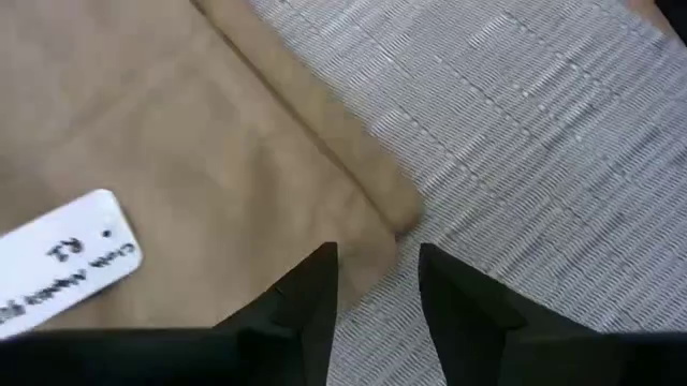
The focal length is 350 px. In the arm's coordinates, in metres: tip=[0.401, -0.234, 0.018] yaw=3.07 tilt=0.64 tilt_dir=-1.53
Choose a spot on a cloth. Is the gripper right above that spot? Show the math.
Cloth: pixel (144, 116)
Spot straight below the gripper: (378, 259)
Error right in the picture ≈ -0.091 m
Error up in the picture ≈ 0.057 m
Picture right, in the arm's axes = (cos(yaw), sin(yaw)) = (cos(3.07), sin(3.07)) = (-0.997, 0.072)
Picture up, in the arm's axes = (-sin(yaw), cos(yaw)) = (-0.072, -0.997)
Move = error right × picture right + error up × picture up = -0.091 × (-0.997, 0.072) + 0.057 × (-0.072, -0.997) = (0.087, -0.063) m
New position = tip + move = (0.401, -0.234) + (0.087, -0.063) = (0.488, -0.297) m
Distance to move = √(0.087² + (-0.063)²) = 0.107 m
Lined up (within 0.02 m)? 0.107 ≥ 0.02, so no
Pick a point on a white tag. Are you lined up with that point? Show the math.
White tag: pixel (72, 251)
Spot straight below the gripper: (378, 259)
Error right in the picture ≈ -0.112 m
Error up in the picture ≈ 0.004 m
Picture right, in the arm's axes = (cos(yaw), sin(yaw)) = (cos(3.07), sin(3.07)) = (-0.997, 0.072)
Picture up, in the arm's axes = (-sin(yaw), cos(yaw)) = (-0.072, -0.997)
Move = error right × picture right + error up × picture up = -0.112 × (-0.997, 0.072) + 0.004 × (-0.072, -0.997) = (0.111, -0.012) m
New position = tip + move = (0.401, -0.234) + (0.111, -0.012) = (0.512, -0.246) m
Distance to move = √(0.111² + (-0.012)²) = 0.112 m
Lined up (within 0.02 m)? 0.112 ≥ 0.02, so no
